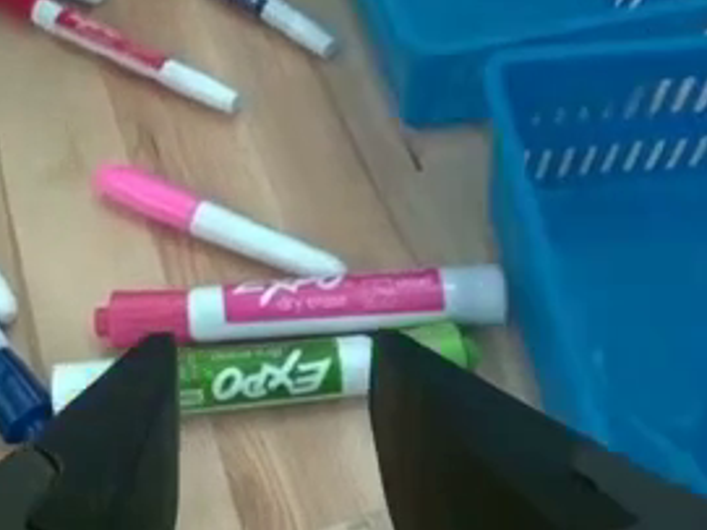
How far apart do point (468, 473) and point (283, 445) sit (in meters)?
0.173

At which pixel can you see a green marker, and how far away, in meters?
(267, 377), 0.240 meters

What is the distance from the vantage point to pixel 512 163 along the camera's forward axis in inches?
9.09

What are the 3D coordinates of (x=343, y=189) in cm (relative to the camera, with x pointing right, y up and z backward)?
(-0.5, 2.6, -28.9)

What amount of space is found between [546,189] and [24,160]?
17.8cm

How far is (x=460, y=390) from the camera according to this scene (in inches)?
3.57

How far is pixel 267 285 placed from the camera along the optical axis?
0.253 meters

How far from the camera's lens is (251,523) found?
236 millimetres

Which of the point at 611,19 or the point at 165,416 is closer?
the point at 165,416

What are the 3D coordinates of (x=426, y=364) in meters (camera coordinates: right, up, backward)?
(0.008, -0.011, -0.098)

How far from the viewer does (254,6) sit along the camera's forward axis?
0.318 metres

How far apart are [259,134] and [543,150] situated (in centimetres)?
9.4

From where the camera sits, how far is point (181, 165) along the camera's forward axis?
288mm

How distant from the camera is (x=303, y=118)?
30.1 centimetres

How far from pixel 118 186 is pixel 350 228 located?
78 millimetres

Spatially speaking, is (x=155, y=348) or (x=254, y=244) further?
(x=254, y=244)

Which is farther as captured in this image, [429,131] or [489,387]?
[429,131]

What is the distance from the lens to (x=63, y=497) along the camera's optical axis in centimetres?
6.3
